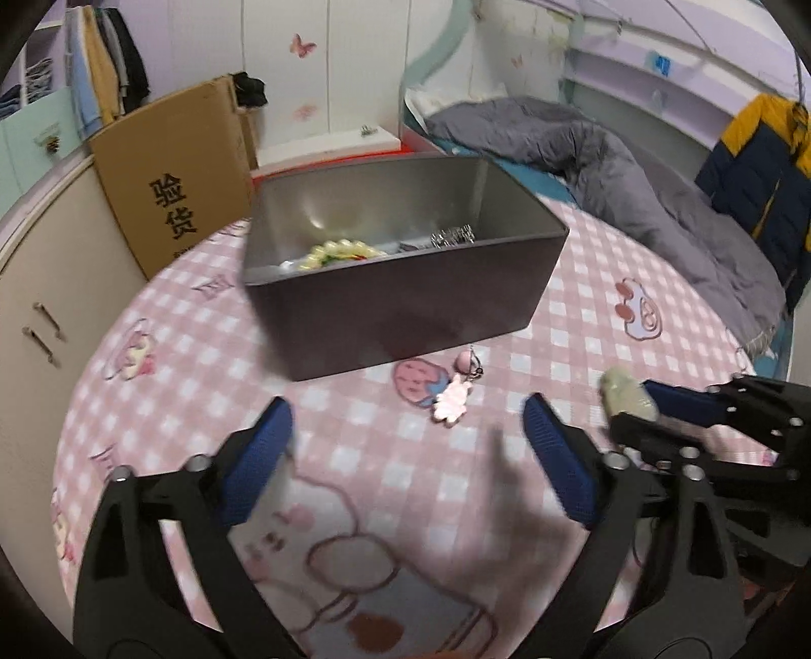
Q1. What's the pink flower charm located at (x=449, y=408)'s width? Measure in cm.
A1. 1.4 cm

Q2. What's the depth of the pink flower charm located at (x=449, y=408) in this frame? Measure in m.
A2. 0.137 m

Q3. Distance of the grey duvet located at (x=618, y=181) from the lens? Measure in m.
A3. 0.666 m

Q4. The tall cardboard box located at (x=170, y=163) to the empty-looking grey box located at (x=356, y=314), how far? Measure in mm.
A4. 903 mm

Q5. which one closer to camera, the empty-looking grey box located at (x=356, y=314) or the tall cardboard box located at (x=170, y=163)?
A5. The empty-looking grey box

